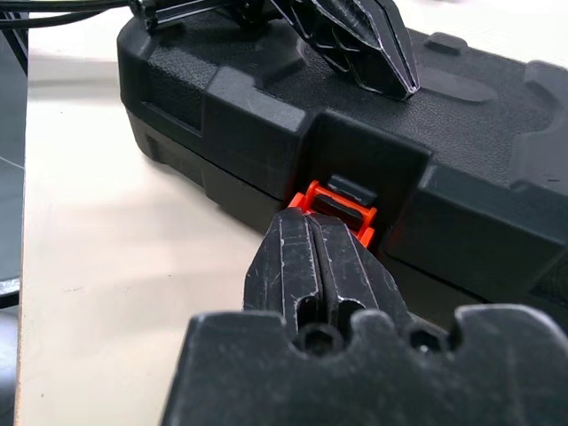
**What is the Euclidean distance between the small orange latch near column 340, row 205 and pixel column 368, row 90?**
around 4.4 cm

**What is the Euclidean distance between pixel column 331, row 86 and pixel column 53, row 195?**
around 12.8 cm

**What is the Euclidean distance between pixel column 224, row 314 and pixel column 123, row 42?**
around 13.2 cm

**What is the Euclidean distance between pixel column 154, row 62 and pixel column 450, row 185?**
around 11.2 cm

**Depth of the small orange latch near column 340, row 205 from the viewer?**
around 11.4 cm

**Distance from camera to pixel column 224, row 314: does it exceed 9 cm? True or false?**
false

